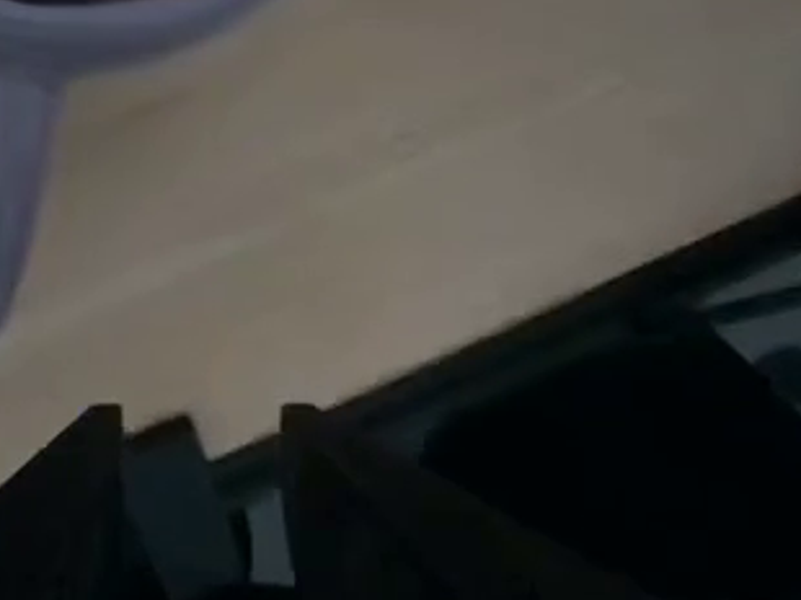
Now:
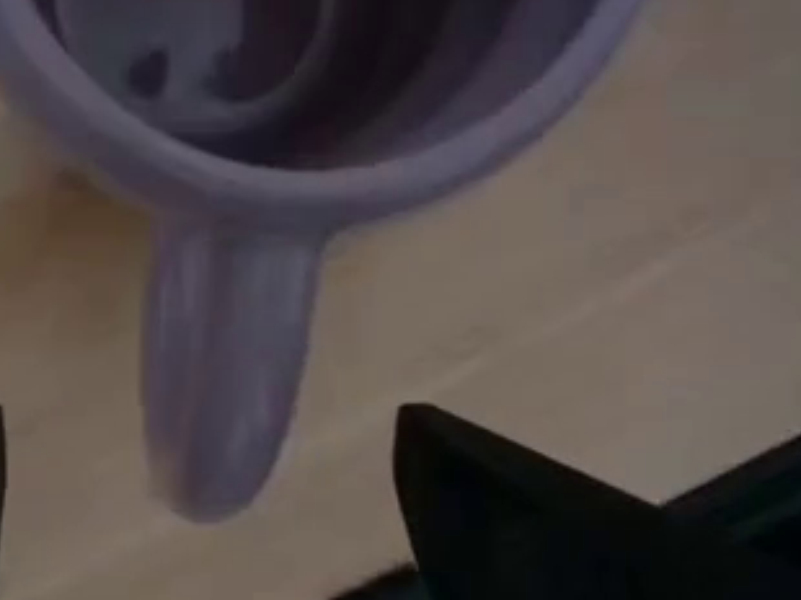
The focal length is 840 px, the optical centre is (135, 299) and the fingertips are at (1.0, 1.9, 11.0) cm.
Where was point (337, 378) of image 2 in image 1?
[122, 231]
